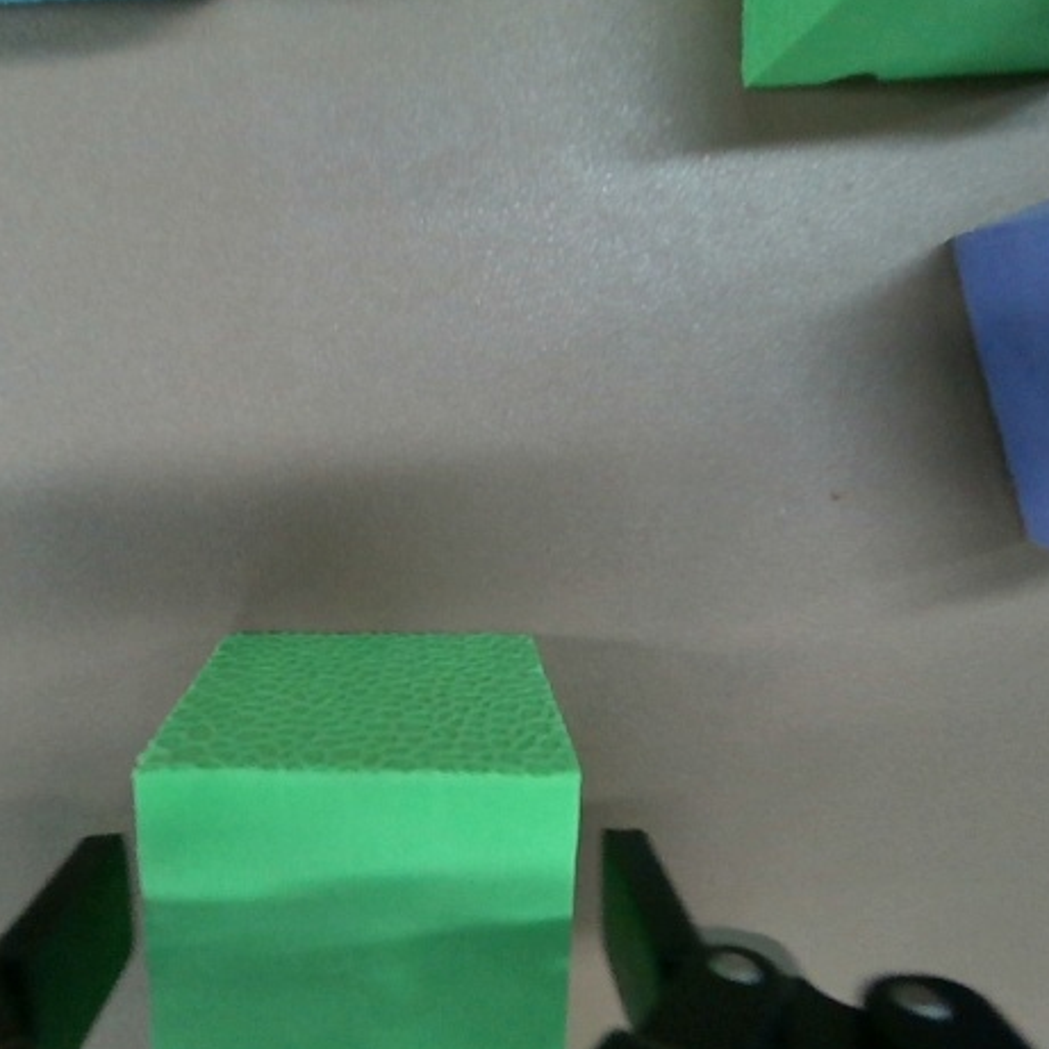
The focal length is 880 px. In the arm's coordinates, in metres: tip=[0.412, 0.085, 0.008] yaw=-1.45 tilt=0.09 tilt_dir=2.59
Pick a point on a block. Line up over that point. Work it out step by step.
Block: at (353, 852)
Going straight down, the gripper lands at: (366, 856)
Error right in the picture ≈ 0.004 m
Error up in the picture ≈ 0.028 m
Picture right, in the arm's axes = (cos(yaw), sin(yaw)) = (cos(-1.45), sin(-1.45)) = (0.121, -0.993)
Picture up, in the arm's axes = (-sin(yaw), cos(yaw)) = (0.993, 0.121)
Move = error right × picture right + error up × picture up = 0.004 × (0.121, -0.993) + 0.028 × (0.993, 0.121) = (0.028, -0.001) m
New position = tip + move = (0.412, 0.085) + (0.028, -0.001) = (0.440, 0.084) m
Length of the move = √(0.028² + (-0.001)²) = 0.028 m
Lined up before the move (within 0.02 m)? 0.028 ≥ 0.02, so no
